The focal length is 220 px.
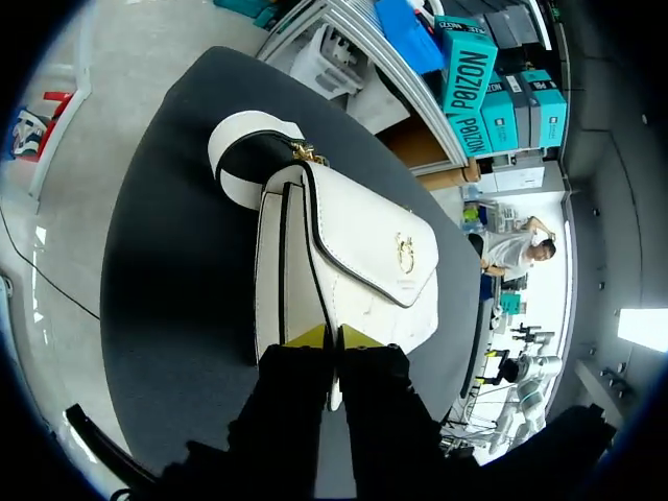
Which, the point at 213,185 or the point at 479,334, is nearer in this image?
the point at 213,185

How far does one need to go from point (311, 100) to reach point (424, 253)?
0.18 metres

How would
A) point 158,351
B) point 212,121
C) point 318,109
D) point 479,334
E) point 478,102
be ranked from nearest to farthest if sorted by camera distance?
point 158,351
point 212,121
point 318,109
point 478,102
point 479,334

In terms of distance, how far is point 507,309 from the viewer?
3580 millimetres

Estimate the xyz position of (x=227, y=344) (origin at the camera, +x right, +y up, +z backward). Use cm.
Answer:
(-7.0, -6.4, -12.4)

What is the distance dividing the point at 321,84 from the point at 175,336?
1.11 m

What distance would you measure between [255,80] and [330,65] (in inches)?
34.00

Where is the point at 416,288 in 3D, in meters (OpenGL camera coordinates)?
(0.066, -0.032, -0.164)

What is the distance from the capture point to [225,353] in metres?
0.12

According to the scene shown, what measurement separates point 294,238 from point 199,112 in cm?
11.5

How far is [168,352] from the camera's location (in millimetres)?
95

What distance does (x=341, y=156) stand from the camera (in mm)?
213

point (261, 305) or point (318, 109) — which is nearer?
point (261, 305)

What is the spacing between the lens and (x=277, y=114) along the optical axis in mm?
157

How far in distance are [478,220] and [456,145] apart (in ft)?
11.67

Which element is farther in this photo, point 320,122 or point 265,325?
point 320,122

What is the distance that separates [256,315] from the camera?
0.433ft

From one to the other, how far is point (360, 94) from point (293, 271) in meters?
1.30

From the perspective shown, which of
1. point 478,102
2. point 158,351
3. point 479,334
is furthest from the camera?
point 479,334

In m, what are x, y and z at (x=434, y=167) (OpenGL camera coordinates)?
(0.546, 0.437, -1.051)

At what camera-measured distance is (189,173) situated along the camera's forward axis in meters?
0.11

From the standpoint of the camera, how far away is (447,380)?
51.5 cm

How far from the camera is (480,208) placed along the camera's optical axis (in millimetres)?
3931
